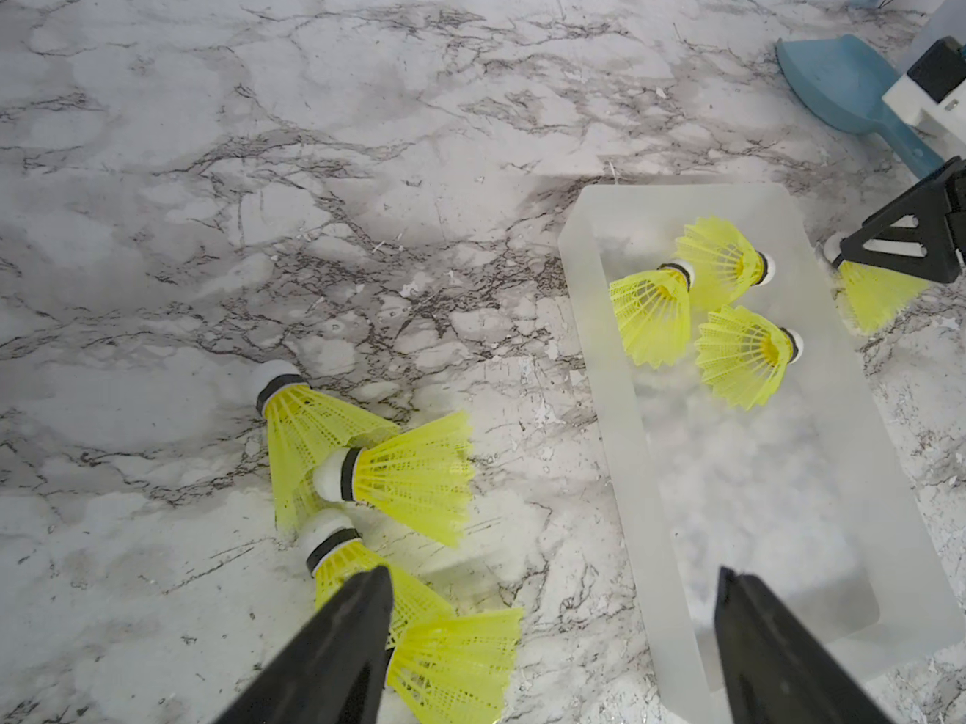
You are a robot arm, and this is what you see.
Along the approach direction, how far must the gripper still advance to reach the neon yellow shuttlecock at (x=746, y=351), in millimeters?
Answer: 228
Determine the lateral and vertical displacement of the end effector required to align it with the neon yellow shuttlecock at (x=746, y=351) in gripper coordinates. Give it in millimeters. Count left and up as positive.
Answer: [-134, -87]
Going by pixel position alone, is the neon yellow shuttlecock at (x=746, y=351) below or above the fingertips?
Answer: above
